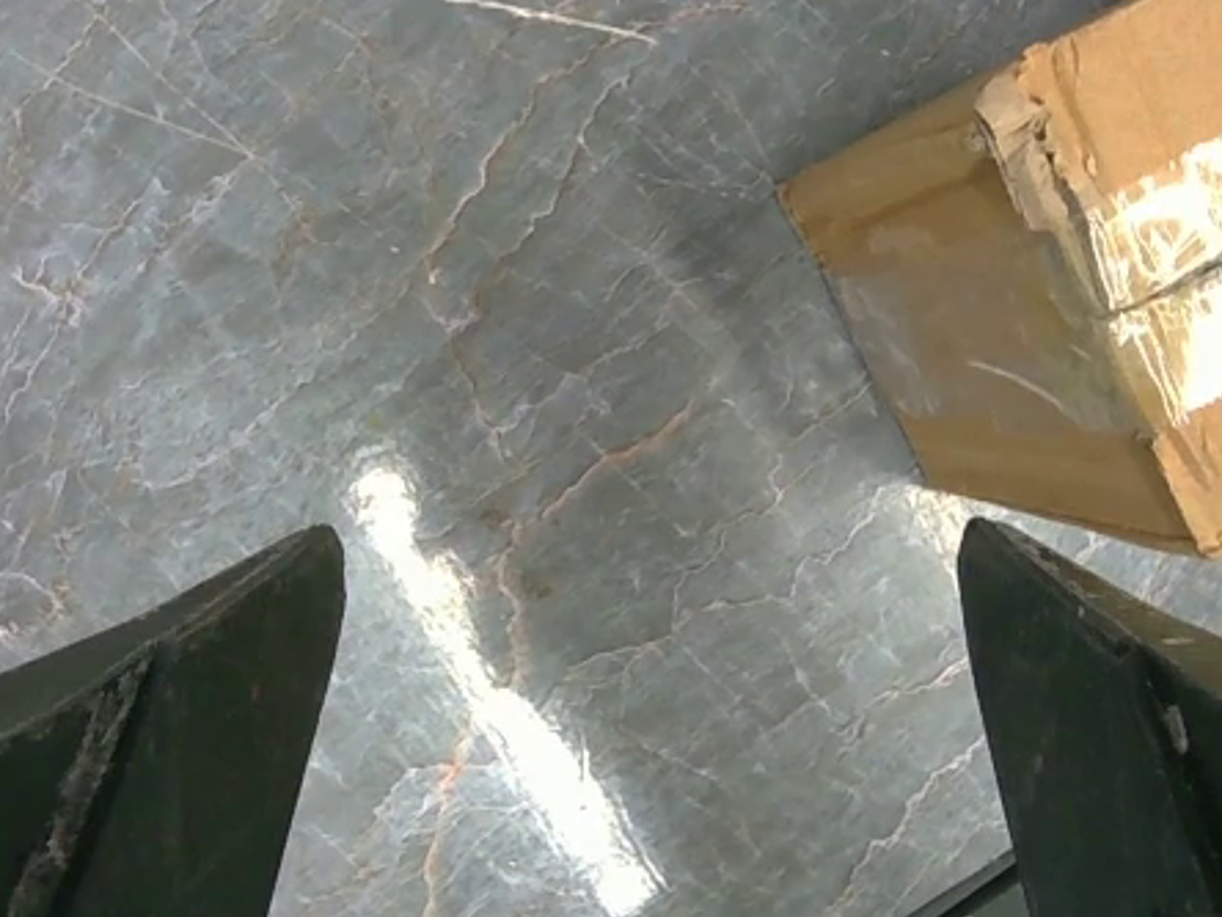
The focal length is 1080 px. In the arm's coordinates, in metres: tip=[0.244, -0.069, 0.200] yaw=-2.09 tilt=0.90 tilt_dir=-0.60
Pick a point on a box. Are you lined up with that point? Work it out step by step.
Box: at (1190, 262)
Where the gripper would land if lowered vertically: (593, 476)
Offset right in the image ~ 0.116 m
Offset up in the image ~ 0.049 m
Image right, in the arm's axes = (cos(yaw), sin(yaw)) = (cos(-2.09), sin(-2.09)) = (-0.496, -0.868)
Image up, in the arm's axes = (-sin(yaw), cos(yaw)) = (0.868, -0.496)
Move = offset right * image right + offset up * image up = 0.116 * (-0.496, -0.868) + 0.049 * (0.868, -0.496) = (-0.015, -0.125) m
Target = tip + move = (0.244, -0.069) + (-0.015, -0.125) = (0.229, -0.194) m
Length of the move = sqrt((-0.015)**2 + (-0.125)**2) = 0.126 m
Lined up (within 0.02 m)? 0.126 >= 0.02, so no
